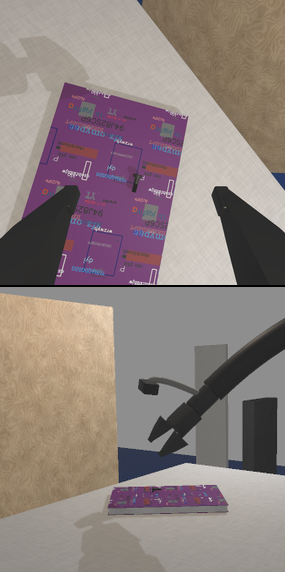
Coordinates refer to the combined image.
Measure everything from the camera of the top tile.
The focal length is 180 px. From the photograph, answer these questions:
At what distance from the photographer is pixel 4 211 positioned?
0.212 meters

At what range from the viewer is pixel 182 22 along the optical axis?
623 millimetres

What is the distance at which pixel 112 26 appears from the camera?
26.3 cm

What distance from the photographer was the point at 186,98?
266 millimetres

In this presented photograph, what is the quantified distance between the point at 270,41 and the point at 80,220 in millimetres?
565

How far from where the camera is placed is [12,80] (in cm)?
23.2

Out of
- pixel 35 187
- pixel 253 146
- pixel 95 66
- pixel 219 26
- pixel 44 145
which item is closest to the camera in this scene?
pixel 35 187

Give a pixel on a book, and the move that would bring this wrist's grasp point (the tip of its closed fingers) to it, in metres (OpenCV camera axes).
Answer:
(102,173), offset (-0.051, 0.006, 0.097)

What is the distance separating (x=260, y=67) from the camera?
0.498m

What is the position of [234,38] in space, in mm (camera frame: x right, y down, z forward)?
(262, -297, 507)

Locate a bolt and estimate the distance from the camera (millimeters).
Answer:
(135, 182), 216 millimeters

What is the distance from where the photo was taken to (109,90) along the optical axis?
0.250 m

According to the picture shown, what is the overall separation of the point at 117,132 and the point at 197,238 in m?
0.179

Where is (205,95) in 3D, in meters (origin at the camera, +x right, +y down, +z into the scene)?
(0.097, -0.073, 0.272)

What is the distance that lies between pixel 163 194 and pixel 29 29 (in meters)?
0.287

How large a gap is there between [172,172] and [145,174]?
0.036 metres

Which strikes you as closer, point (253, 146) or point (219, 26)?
point (219, 26)

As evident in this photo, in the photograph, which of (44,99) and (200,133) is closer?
(44,99)

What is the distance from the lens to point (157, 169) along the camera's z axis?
0.755 feet
